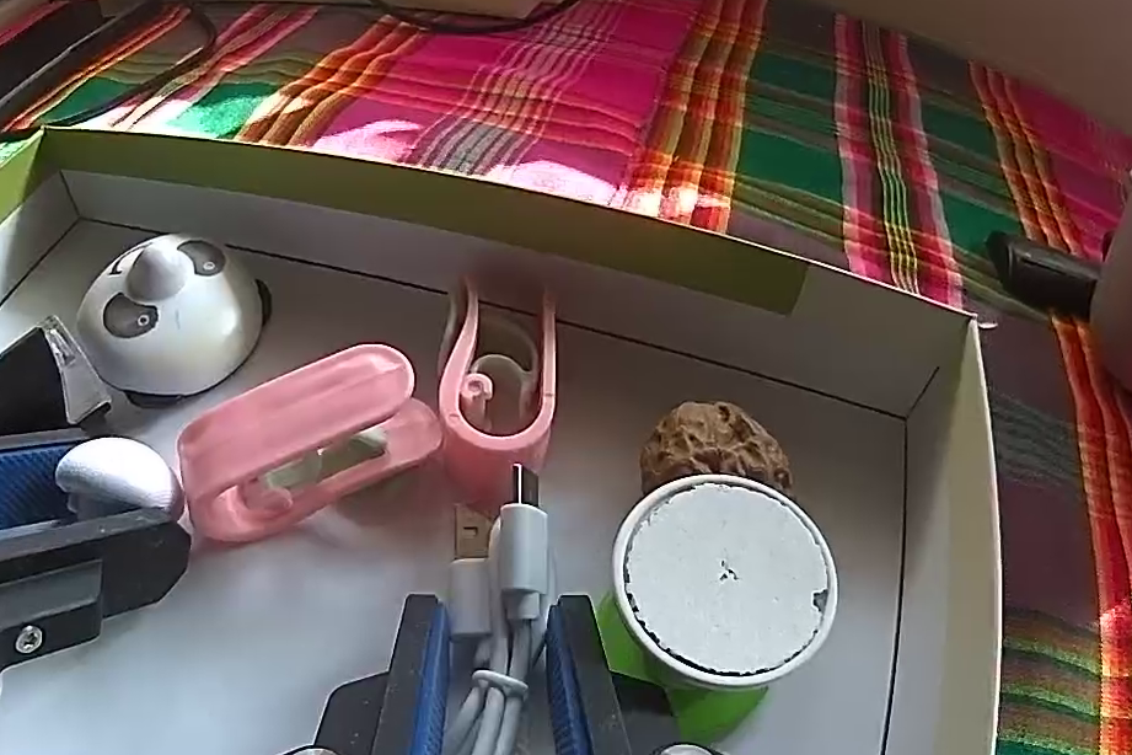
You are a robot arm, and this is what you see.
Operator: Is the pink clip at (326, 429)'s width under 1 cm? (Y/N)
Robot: N.
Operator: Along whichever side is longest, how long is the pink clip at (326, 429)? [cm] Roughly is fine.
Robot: 4 cm.
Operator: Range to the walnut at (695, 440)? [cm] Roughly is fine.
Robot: 13 cm.
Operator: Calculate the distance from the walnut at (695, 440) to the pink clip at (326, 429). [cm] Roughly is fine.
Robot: 6 cm.
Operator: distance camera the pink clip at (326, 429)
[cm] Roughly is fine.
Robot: 13 cm.
